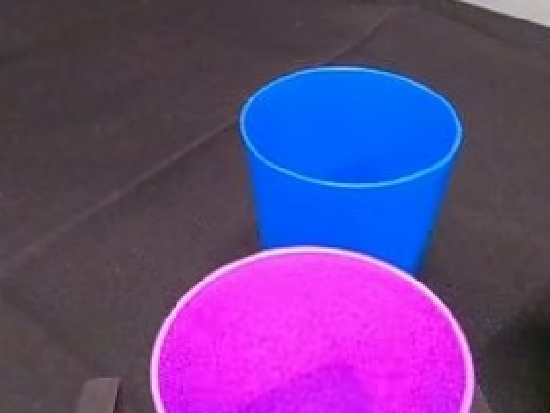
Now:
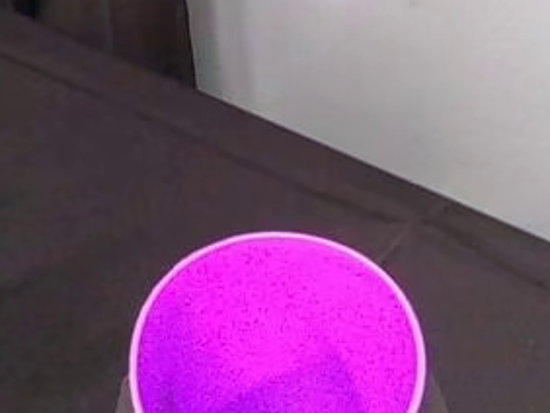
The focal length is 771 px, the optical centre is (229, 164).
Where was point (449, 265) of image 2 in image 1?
[433, 36]
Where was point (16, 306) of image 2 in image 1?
[15, 68]
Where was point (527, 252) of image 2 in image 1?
[504, 26]
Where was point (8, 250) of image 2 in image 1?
[0, 30]
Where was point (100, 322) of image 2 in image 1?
[101, 77]
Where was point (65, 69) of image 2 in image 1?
out of view
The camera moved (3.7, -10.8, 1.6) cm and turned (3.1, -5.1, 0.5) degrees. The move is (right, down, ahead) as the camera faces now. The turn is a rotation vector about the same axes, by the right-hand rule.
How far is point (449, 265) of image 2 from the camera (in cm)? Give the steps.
Same point in image 1: (433, 36)
Lens distortion: small
With the camera's turn undone = (433, 36) rotated by (-3.1, 5.1, -0.5) degrees = (506, 73)
Parallax in y = 73 - 265 = -192 px
Pixels from centre = 73 - 164 = -91 px
Depth = (focal length · move down - pixels from centre · move ahead) / parallax = (771 · (-10.8) - (-91) · 1.6) / (-192) = (-8326.8 - (-145.6)) / (-192) = -8181.2 / (-192) = 42.6 cm
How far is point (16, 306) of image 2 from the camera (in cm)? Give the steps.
Same point in image 1: (15, 68)
Lens distortion: small
With the camera's turn undone = (15, 68) rotated by (-3.1, 5.1, -0.5) degrees = (88, 113)
Parallax in y = 113 - 306 = -193 px
Pixels from centre = 113 - 164 = -51 px
Depth = (focal length · move down - pixels from centre · move ahead) / parallax = (771 · (-10.8) - (-51) · 1.6) / (-193) = (-8326.8 - (-81.6)) / (-193) = -8245.2 / (-193) = 42.7 cm
